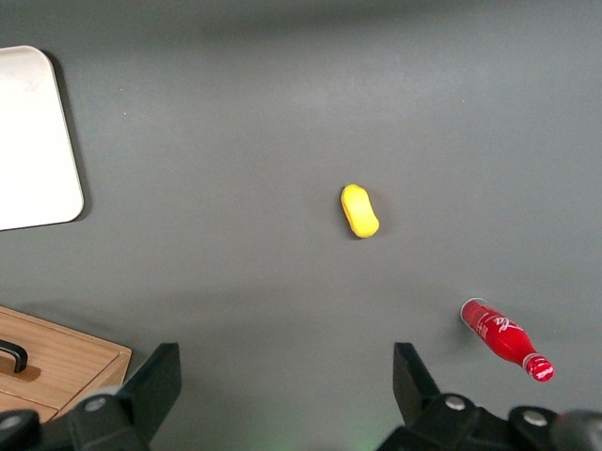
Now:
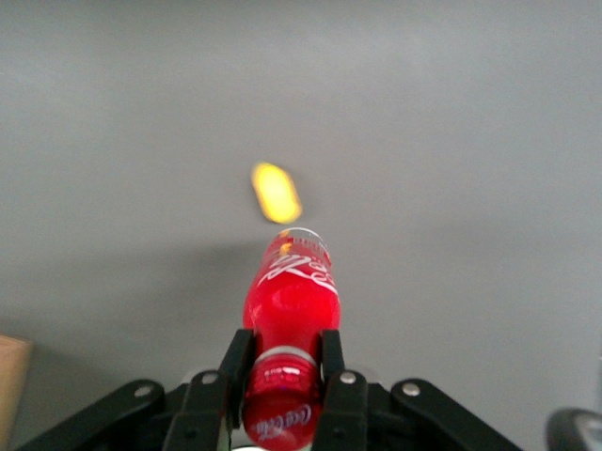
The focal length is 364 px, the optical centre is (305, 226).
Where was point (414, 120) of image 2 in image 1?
[483, 140]
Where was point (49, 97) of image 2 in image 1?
[166, 135]
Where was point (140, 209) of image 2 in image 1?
[237, 228]
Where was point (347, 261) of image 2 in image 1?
[424, 274]
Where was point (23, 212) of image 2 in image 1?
[138, 234]
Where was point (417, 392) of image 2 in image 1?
on the gripper
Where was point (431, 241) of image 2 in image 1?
[505, 253]
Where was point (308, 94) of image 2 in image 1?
[386, 122]
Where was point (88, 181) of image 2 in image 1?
[194, 205]
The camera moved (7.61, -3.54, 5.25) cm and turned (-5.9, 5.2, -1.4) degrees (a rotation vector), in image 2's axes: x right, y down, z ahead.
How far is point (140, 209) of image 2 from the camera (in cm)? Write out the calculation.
In image 1: (237, 228)
Lens distortion: small
With the camera's turn undone = (237, 228) rotated by (5.9, -5.2, 1.4) degrees = (202, 188)
Shift in x = 202 - 140 = 62 px
Pixels from centre = 202 - 305 = -103 px
Depth = (focal length * move right - pixels from centre * move ahead) / shift = (364 * 7.61 - (-103) * 5.25) / 62 = (2770.04 - (-540.75)) / 62 = 3310.79 / 62 = 53.4 cm
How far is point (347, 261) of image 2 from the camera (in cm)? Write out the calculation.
In image 1: (424, 274)
Lens distortion: small
With the camera's turn undone = (424, 274) rotated by (5.9, -5.2, 1.4) degrees = (387, 238)
Shift in x = 387 - 347 = 40 px
Pixels from centre = 387 - 305 = 82 px
Depth = (focal length * move right - pixels from centre * move ahead) / shift = (364 * 7.61 - 82 * 5.25) / 40 = (2770.04 - 430.5) / 40 = 2339.54 / 40 = 58.5 cm
